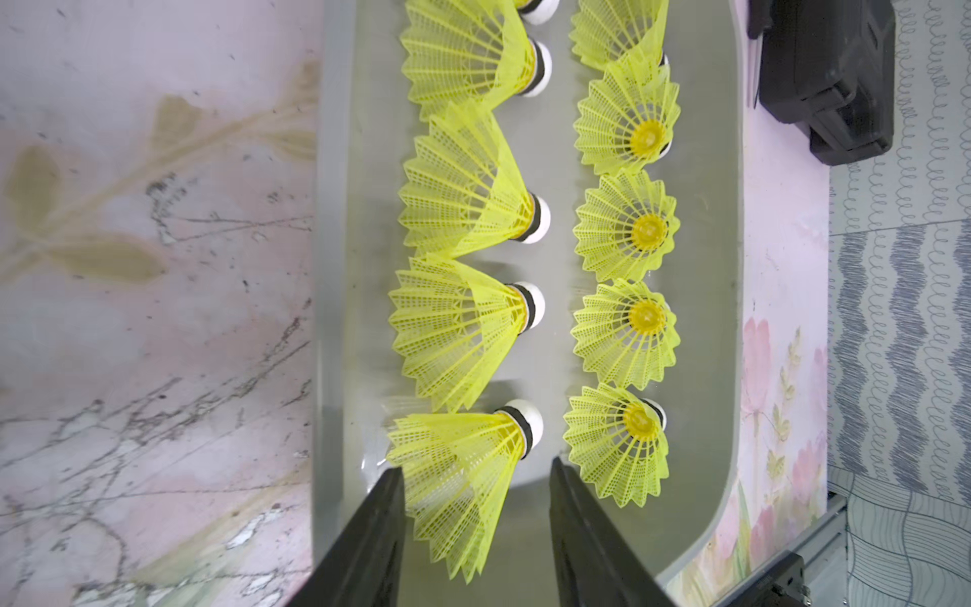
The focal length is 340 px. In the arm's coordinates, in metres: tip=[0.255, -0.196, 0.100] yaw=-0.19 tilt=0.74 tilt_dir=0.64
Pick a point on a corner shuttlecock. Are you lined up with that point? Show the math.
Corner shuttlecock: pixel (451, 447)
Where the gripper would land if lowered straight down: (398, 422)
Error right in the image ≈ 0.016 m
Error up in the image ≈ -0.007 m
Image right, in the arm's axes = (cos(yaw), sin(yaw)) = (cos(-0.19), sin(-0.19)) = (0.982, -0.189)
Image up, in the arm's axes = (-sin(yaw), cos(yaw)) = (0.189, 0.982)
Move = error right × image right + error up × image up = 0.016 × (0.982, -0.189) + (-0.007) × (0.189, 0.982) = (0.014, -0.010) m
Goal = tip + move = (0.255, -0.196) + (0.014, -0.010) = (0.269, -0.206) m
Distance to move = √(0.014² + (-0.010)²) = 0.017 m
Lined up (within 0.02 m)? 0.017 < 0.02, so yes
